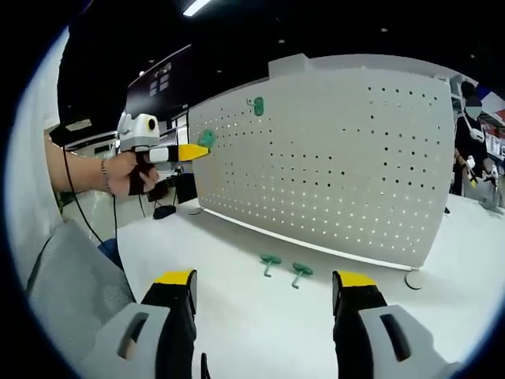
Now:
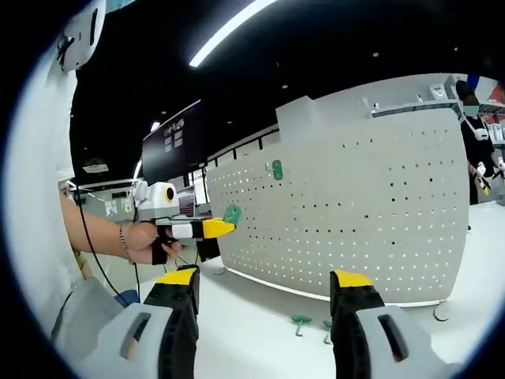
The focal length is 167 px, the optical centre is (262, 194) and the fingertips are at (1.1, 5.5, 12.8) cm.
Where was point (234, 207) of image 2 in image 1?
[210, 132]
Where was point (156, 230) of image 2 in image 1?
[135, 157]
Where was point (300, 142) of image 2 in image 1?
[284, 82]
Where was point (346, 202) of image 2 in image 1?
[324, 155]
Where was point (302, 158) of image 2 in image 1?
[285, 97]
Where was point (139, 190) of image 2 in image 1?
[122, 124]
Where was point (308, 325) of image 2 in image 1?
[278, 267]
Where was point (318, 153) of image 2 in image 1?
[301, 95]
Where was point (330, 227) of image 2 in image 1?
[305, 178]
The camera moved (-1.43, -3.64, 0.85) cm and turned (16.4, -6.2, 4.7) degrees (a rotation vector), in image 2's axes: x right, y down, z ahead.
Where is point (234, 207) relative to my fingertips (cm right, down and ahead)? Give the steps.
Same point in image 1: (210, 132)
Lens distortion: too large to triangulate
Depth by eye ≈ 26.0 cm
Right of the camera = (x − centre x) × depth ÷ focal length = (234 − 262) × 26.0 ÷ 167 = -4.4 cm
Down from the camera = (y − centre y) × depth ÷ focal length = (207 − 194) × 26.0 ÷ 167 = 2.0 cm
From the fingertips = (right, down, depth) − fingertips = (-4.4, 2.0, 26.0) − (1.1, 5.5, 12.8) = (-5.5, -3.5, 13.2) cm
Between the fingers? no
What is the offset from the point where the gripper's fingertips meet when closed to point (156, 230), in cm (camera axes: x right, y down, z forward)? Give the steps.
Same point in image 1: (135, 157)
Lens distortion: too large to triangulate
Depth by eye ≈ 23.4 cm
Right of the camera ≈ -17.6 cm
Down from the camera ≈ 6.0 cm
From the fingertips = (right, down, depth) − fingertips = (-17.6, 6.0, 23.4) − (1.1, 5.5, 12.8) = (-18.7, 0.5, 10.6) cm
Between the fingers? no
